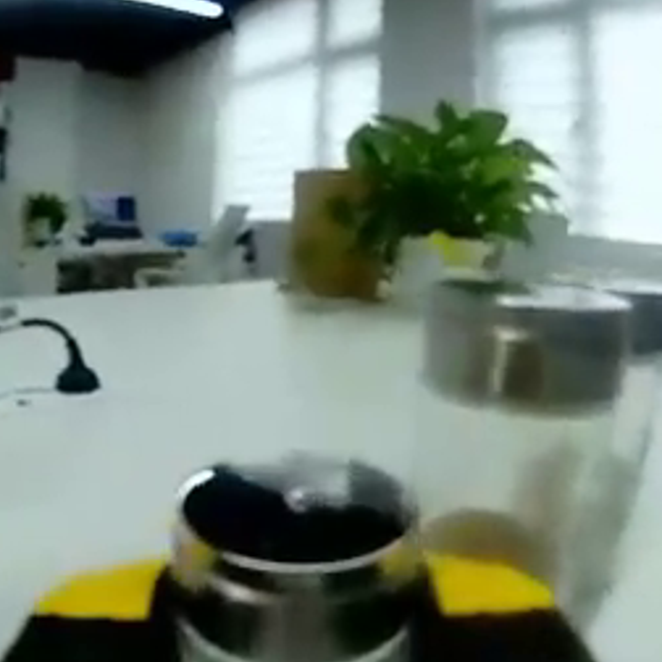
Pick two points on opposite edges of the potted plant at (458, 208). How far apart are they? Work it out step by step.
Physical size: about 29.8 cm
Opposite edges: (392, 117), (496, 259)
Apparent size = sqrt((496 - 392)^2 + (259 - 117)^2) = 176 px
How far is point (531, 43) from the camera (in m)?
2.256
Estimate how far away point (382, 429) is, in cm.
37.6
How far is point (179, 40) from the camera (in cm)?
471.8
